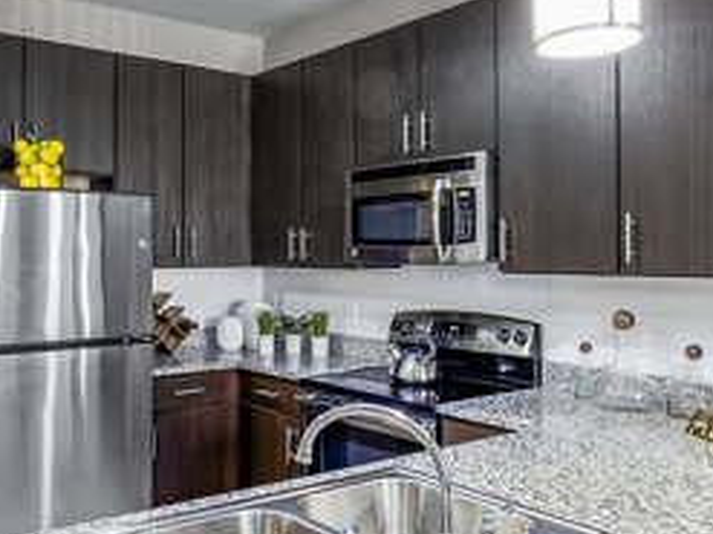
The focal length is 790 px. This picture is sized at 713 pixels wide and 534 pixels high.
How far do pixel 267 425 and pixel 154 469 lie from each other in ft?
1.69

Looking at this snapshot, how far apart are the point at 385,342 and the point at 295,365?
45 centimetres

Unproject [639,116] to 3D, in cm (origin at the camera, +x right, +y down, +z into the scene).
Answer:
(84, -46, 258)

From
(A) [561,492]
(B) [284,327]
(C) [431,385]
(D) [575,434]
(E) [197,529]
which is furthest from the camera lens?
(B) [284,327]

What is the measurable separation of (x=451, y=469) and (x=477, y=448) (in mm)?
221

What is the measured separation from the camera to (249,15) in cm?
412

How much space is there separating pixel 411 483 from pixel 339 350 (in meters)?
2.33

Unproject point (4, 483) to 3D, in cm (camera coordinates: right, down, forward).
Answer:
(-126, 78, 266)

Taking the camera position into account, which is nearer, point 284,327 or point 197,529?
point 197,529

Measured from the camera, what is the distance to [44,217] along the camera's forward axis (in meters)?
2.77

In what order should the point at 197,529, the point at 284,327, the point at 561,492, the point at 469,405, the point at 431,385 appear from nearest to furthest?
the point at 197,529, the point at 561,492, the point at 469,405, the point at 431,385, the point at 284,327

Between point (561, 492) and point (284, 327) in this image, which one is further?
point (284, 327)

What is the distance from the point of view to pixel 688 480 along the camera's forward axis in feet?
6.01

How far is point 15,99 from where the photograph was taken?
3190mm

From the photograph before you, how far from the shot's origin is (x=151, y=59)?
12.4 feet

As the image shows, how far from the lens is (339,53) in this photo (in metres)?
3.58

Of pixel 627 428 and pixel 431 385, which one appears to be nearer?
pixel 627 428

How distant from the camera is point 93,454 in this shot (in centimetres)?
291

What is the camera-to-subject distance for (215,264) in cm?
386

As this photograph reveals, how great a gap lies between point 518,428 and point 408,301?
1447mm

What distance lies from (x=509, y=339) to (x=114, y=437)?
1.62 meters

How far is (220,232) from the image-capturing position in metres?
3.90

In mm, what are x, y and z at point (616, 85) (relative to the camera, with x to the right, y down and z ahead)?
(788, -566, 2630)
